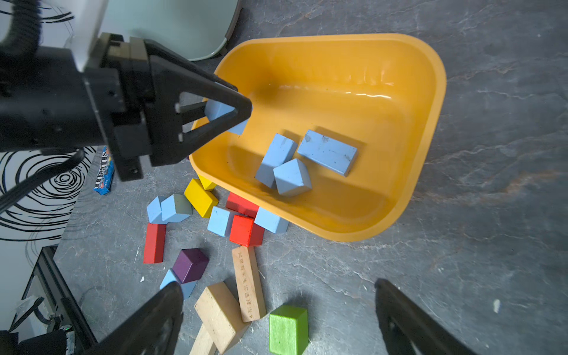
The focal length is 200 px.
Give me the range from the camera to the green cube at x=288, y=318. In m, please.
0.18m
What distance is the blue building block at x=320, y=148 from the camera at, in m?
0.22m
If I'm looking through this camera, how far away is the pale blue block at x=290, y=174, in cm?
21cm
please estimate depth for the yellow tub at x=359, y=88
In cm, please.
22cm
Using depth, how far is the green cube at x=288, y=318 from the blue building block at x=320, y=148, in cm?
16cm
